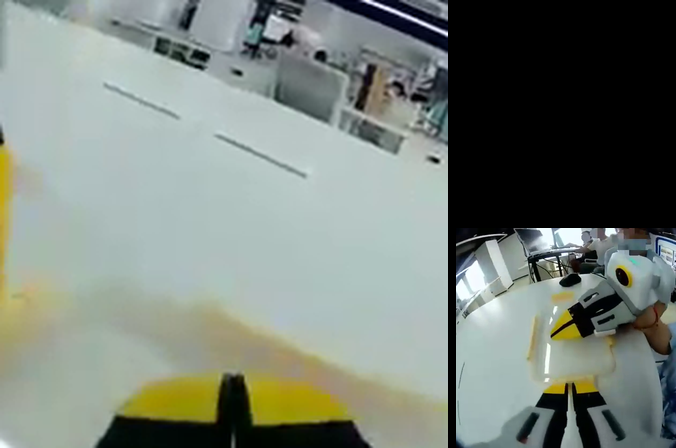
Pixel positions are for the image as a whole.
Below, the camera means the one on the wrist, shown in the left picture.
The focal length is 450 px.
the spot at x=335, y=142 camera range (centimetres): 83.3
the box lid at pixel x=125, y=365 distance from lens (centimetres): 15.0
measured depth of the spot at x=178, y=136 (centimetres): 46.4
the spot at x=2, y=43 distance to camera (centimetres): 12.4
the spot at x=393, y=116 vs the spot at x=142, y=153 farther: spot at x=393, y=116
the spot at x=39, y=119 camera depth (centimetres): 35.1
